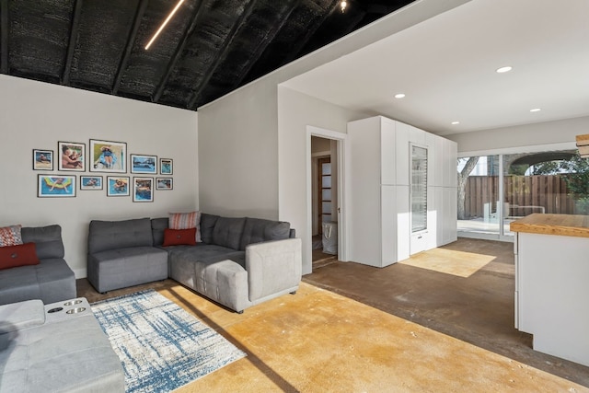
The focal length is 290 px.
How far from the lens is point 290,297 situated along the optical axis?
3.39 m

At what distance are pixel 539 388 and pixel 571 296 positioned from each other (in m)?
0.71

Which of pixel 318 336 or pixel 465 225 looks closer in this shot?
pixel 318 336

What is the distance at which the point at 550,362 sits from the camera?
2.10 metres

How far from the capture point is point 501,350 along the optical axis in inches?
89.0

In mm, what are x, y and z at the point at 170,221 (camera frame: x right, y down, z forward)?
(-1936, 389, 4594)

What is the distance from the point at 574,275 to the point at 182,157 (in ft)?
17.8

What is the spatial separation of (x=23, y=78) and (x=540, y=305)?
20.3 ft

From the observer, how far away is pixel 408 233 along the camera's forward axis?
5.21 m

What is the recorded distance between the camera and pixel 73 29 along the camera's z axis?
3.45 meters

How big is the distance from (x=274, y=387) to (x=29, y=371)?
1.28 metres

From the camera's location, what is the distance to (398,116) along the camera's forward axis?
5781mm

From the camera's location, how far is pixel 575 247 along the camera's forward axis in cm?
208

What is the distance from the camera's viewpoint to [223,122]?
502 centimetres

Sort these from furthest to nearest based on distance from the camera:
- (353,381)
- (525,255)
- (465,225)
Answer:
1. (465,225)
2. (525,255)
3. (353,381)

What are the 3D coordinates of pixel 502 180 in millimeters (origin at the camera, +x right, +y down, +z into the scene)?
(4894, -369, 6926)

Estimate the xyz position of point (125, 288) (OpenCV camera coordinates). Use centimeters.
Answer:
(-216, 117, 375)

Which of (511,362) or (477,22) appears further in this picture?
(477,22)

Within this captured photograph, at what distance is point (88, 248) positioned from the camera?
160 inches

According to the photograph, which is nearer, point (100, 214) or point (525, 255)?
point (525, 255)

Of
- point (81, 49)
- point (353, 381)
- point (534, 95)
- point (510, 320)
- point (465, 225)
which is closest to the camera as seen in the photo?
point (353, 381)

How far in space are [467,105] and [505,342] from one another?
406 cm

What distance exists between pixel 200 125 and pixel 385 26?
3852 millimetres
